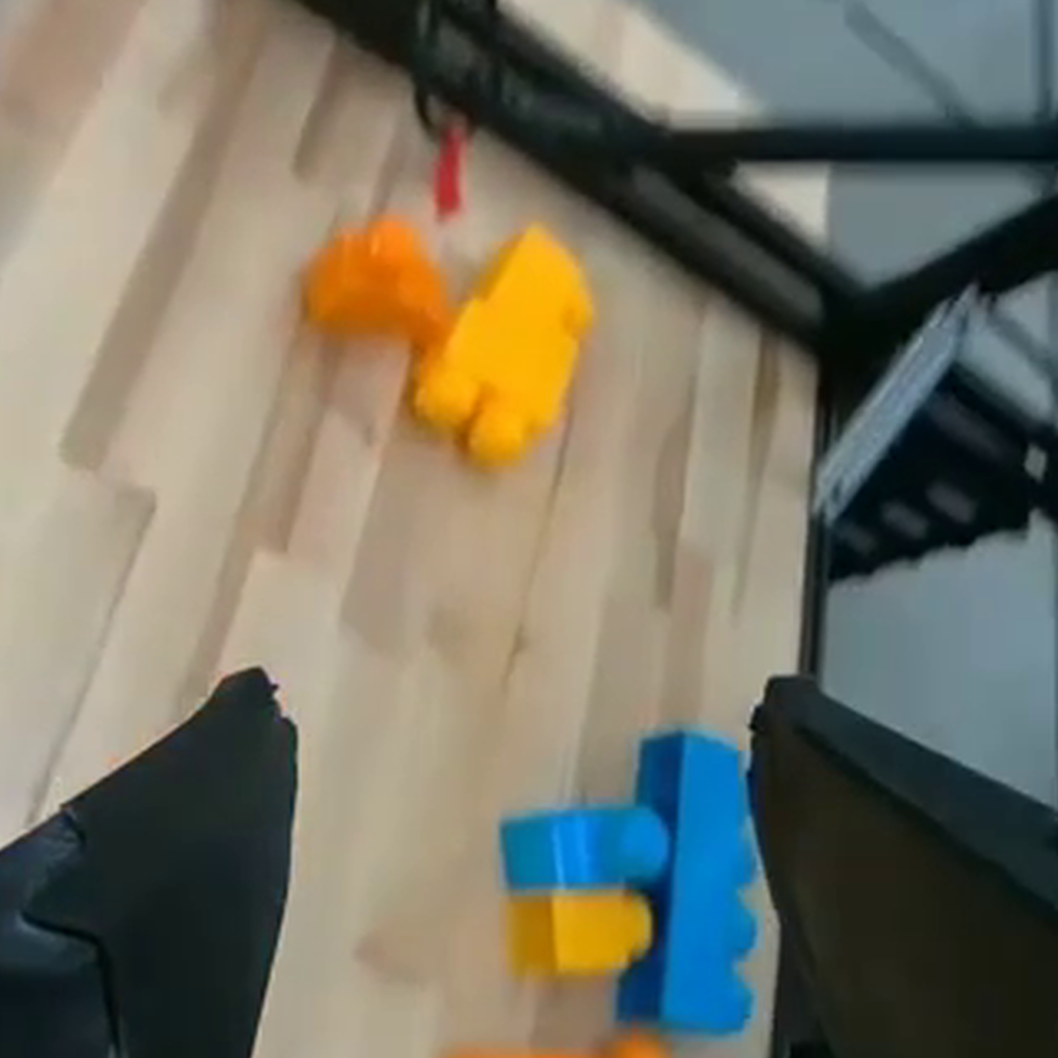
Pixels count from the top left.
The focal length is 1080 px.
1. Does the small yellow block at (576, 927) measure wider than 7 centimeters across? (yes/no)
no
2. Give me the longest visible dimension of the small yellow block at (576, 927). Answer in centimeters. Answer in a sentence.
The actual length of the small yellow block at (576, 927) is close to 6.1 centimeters.
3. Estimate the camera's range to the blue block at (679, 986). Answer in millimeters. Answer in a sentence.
The blue block at (679, 986) sits 453 millimeters from the camera.
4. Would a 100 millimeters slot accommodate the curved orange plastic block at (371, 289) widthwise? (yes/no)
yes
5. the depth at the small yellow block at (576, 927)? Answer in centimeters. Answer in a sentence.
From where the picture was taken, the small yellow block at (576, 927) is about 43.3 centimeters away.
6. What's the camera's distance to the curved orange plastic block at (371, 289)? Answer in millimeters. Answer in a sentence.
The range from the camera to the curved orange plastic block at (371, 289) is 467 millimeters.
